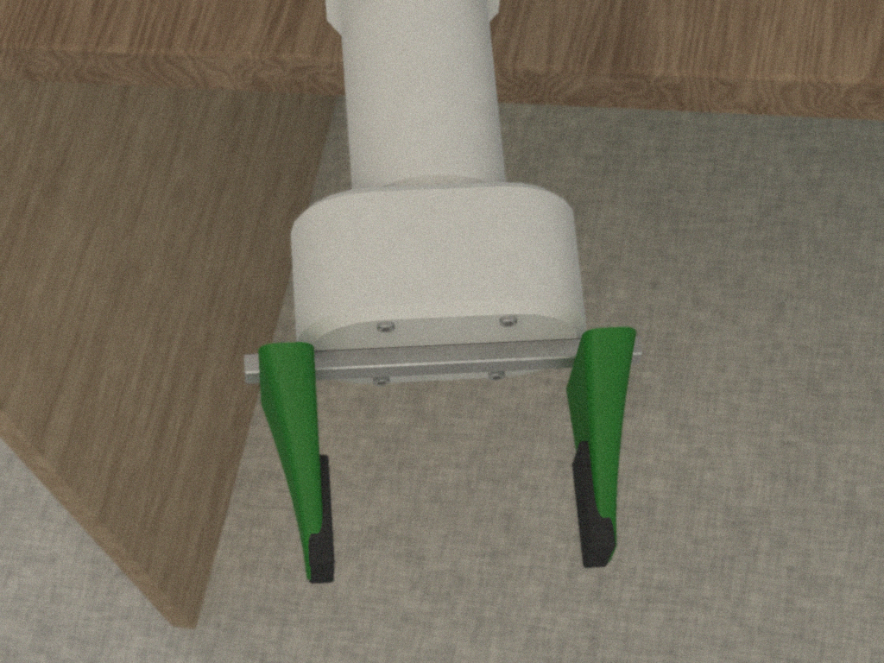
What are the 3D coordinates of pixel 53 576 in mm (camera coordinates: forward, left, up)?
(1673, 317, -199)

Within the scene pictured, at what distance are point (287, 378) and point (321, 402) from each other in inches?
45.01

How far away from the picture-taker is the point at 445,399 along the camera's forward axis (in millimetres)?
1674

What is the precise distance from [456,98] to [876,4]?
30.0cm

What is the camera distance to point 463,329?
1.882 ft

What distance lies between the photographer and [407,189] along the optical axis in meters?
0.578

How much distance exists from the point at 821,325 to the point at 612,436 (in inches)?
43.42

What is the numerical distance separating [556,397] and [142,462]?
349mm

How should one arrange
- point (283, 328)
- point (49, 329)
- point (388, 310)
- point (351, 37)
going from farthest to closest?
point (283, 328), point (49, 329), point (351, 37), point (388, 310)

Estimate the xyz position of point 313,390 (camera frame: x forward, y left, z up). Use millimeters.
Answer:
(558, 35, -16)

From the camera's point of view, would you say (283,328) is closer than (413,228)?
No

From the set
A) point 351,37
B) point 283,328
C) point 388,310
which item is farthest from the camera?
point 283,328

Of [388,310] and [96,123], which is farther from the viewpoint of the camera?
[96,123]

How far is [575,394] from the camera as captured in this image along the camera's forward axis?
23.07 inches

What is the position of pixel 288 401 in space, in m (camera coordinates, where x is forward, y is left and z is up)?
(0.556, 0.041, -0.019)

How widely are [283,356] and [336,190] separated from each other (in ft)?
4.095

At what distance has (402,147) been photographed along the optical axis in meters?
0.588

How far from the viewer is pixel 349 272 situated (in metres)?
0.567

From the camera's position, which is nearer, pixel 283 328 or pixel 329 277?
pixel 329 277

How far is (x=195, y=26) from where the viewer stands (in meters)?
0.903

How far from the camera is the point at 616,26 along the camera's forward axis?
85.5cm

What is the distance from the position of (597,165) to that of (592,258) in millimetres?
92

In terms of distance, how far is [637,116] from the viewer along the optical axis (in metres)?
1.768
